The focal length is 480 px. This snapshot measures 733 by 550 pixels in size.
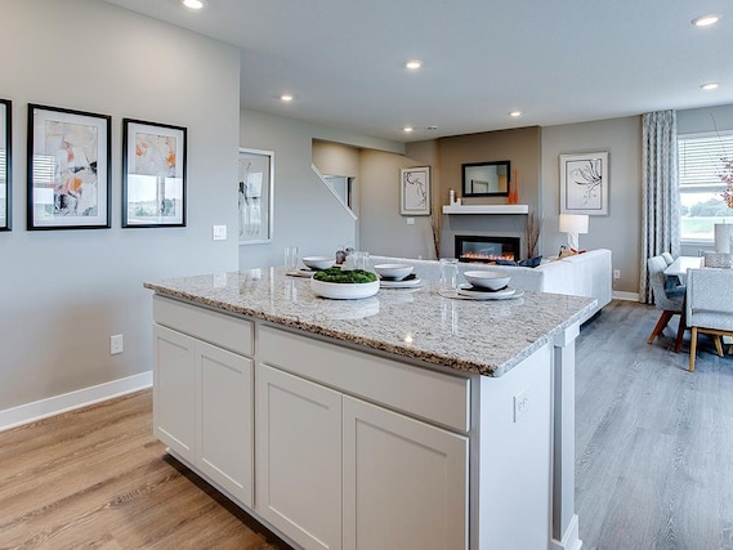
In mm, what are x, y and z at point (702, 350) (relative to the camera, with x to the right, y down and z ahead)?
(3006, 680, 4384)

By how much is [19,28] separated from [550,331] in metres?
3.10

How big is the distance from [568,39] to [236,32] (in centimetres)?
249

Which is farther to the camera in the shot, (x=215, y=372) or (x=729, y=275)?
(x=729, y=275)

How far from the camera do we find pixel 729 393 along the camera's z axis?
3.35 m

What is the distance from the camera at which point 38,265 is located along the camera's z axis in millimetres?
2729

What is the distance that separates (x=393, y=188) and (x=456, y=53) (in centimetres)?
512

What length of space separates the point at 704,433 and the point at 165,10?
13.4 ft

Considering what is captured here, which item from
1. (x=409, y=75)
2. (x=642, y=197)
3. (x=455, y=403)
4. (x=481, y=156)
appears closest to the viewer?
(x=455, y=403)

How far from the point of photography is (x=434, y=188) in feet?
28.3

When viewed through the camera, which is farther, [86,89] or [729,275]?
[729,275]

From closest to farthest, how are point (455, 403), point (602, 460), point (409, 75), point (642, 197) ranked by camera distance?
1. point (455, 403)
2. point (602, 460)
3. point (409, 75)
4. point (642, 197)

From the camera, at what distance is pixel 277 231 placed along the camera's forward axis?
6.32 meters

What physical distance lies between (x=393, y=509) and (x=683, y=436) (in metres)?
2.17

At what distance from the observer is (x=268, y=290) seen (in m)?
2.12

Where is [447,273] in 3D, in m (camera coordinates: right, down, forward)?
(0.35, -0.01, 2.08)

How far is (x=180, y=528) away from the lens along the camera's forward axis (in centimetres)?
184

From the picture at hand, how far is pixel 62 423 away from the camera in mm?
2743

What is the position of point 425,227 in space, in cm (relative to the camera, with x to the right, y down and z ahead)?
(108, -87, 881)

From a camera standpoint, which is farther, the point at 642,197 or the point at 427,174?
the point at 427,174

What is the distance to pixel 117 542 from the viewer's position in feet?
5.73

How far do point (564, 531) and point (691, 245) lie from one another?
6.22 m

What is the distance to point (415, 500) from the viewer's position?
1.29 m
